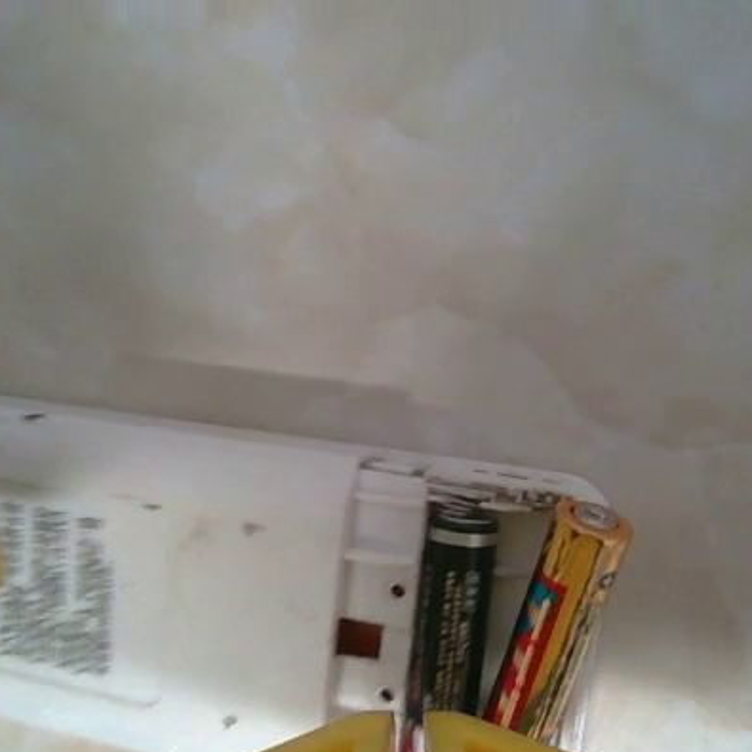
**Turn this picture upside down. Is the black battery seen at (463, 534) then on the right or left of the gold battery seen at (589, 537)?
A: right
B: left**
A

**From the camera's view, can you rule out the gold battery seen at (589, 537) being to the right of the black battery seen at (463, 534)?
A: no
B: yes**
A

